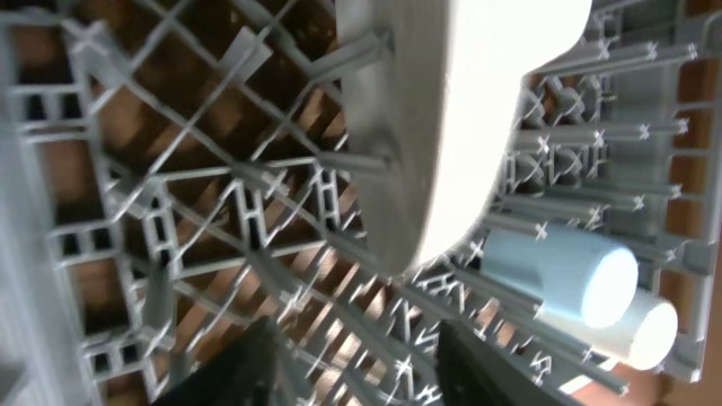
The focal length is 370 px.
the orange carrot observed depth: Orange carrot not found.
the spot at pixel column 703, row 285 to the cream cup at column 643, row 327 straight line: 13.2 centimetres.
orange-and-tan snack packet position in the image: No orange-and-tan snack packet in view.
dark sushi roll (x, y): Can't see any dark sushi roll.
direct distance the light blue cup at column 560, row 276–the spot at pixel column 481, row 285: 5.7 centimetres.
